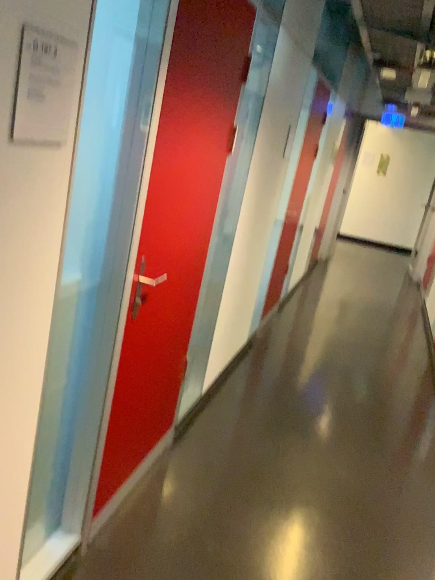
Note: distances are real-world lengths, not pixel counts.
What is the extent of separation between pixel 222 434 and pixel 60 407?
160cm

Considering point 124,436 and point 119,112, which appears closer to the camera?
point 119,112

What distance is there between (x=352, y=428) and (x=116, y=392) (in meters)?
2.12

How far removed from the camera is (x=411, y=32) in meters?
3.71

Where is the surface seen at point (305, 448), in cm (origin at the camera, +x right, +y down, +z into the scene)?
(50, 90, 354)

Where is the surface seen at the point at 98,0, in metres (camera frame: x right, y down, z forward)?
(-0.33, -0.81, 1.78)

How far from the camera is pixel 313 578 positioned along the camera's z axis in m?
2.45

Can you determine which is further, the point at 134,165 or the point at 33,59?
the point at 134,165

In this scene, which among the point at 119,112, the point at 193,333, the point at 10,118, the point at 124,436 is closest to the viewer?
the point at 10,118

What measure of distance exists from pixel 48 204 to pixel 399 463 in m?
2.80

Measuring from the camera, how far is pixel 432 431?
4.06m

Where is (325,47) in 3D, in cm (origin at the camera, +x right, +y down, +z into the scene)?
(75, -167, 444)

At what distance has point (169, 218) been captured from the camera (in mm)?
2347

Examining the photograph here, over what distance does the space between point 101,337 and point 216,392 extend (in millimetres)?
2057

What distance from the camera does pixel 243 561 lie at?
8.07ft

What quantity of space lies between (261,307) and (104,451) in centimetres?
273

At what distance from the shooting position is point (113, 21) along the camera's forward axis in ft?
5.94

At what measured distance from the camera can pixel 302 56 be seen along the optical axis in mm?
4218

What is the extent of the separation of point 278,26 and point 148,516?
2.69 m

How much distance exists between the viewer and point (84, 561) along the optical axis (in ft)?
7.51

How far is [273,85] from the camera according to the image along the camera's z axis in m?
3.62

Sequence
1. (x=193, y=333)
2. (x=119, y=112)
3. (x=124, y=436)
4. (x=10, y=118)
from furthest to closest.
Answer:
1. (x=193, y=333)
2. (x=124, y=436)
3. (x=119, y=112)
4. (x=10, y=118)
